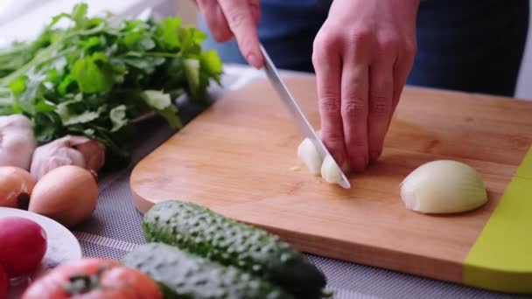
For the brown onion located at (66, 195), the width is 56mm.
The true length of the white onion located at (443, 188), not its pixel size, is 66mm.
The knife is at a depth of 837mm.
